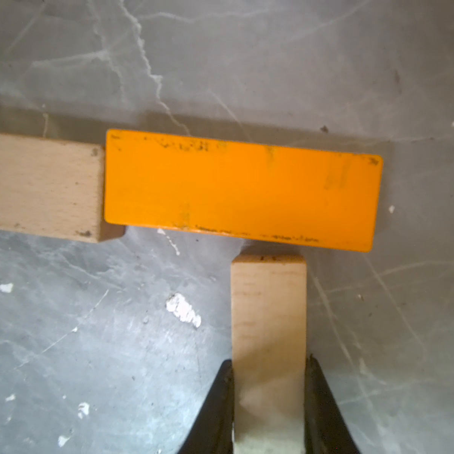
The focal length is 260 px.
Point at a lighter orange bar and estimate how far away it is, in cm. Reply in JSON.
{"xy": [295, 196], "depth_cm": 8.0}
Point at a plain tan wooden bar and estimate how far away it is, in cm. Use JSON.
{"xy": [15, 183], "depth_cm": 8.4}
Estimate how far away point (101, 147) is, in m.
0.082
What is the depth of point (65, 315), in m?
0.103
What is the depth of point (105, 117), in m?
0.095
